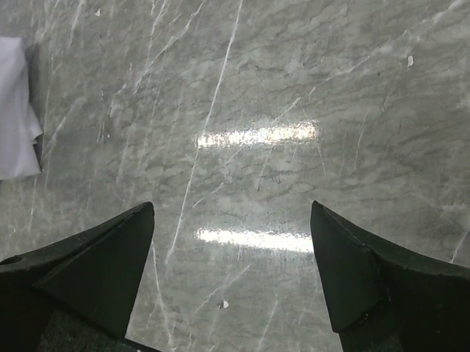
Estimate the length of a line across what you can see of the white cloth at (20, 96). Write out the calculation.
Physical size ≈ 20.6 cm
Edges: (20, 39), (20, 176)
Size in pixels = 176 − 39 = 137 px
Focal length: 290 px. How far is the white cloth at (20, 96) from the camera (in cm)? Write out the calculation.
Depth = focal length × physical size ÷ size in pixels = 290 × 20.6 ÷ 137 = 43.6 cm
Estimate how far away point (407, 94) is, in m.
0.206
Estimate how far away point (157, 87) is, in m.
0.320
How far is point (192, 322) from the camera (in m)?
0.307
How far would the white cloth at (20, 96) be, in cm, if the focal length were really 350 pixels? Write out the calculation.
Depth = focal length × physical size ÷ size in pixels = 350 × 20.6 ÷ 137 = 52.6 cm
